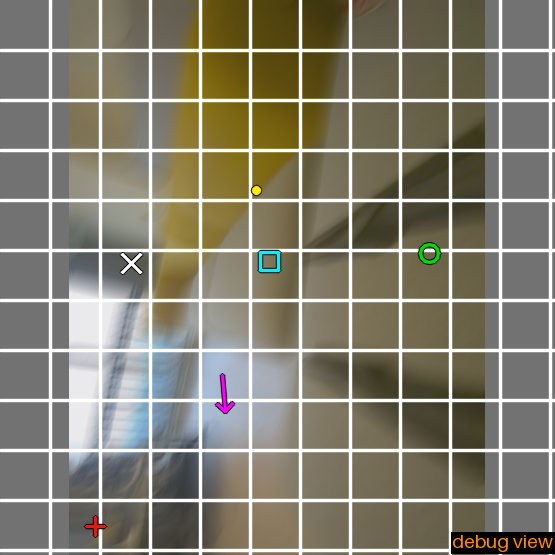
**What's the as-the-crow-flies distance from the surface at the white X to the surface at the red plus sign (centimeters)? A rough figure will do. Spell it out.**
Two hundred seventy-seven centimetres

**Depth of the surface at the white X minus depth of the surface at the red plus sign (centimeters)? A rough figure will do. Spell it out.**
One hundred twenty-one centimetres

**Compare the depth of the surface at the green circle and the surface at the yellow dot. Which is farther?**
The surface at the yellow dot

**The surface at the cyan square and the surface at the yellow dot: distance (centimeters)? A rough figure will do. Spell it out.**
Fifty centimetres

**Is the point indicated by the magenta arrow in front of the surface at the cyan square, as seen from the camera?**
No

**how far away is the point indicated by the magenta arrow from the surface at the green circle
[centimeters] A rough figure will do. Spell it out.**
Two hundred two centimetres

